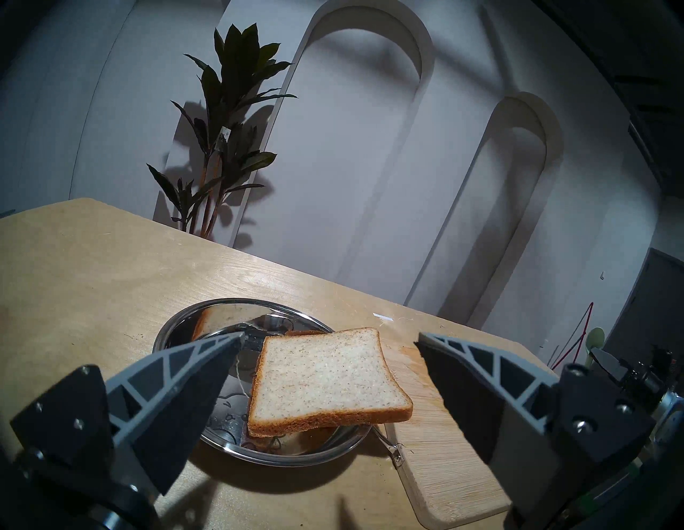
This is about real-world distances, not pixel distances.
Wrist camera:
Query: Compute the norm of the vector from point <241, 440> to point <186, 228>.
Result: 5.3 feet
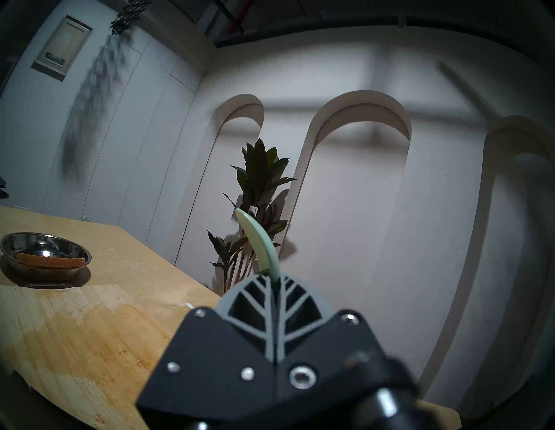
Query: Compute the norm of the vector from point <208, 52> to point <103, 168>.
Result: 6.5 feet
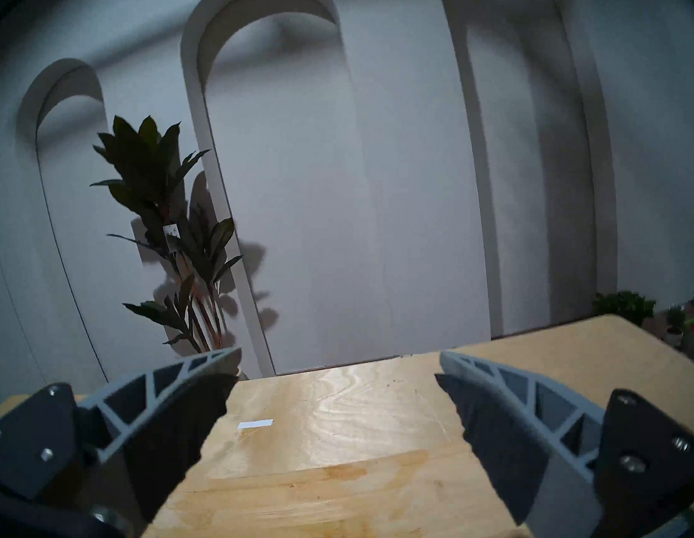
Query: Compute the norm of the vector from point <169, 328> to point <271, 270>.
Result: 2.2 feet
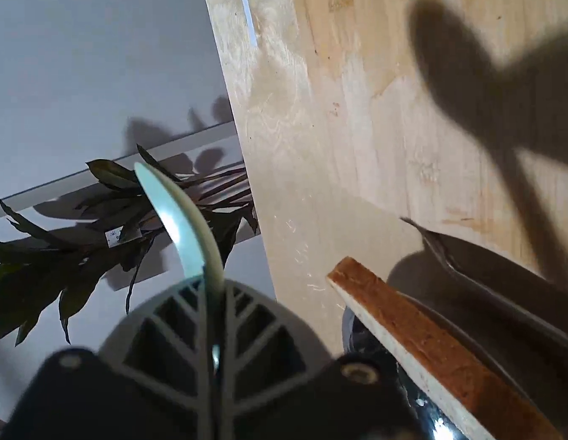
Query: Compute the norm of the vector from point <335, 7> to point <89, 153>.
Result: 5.4 feet
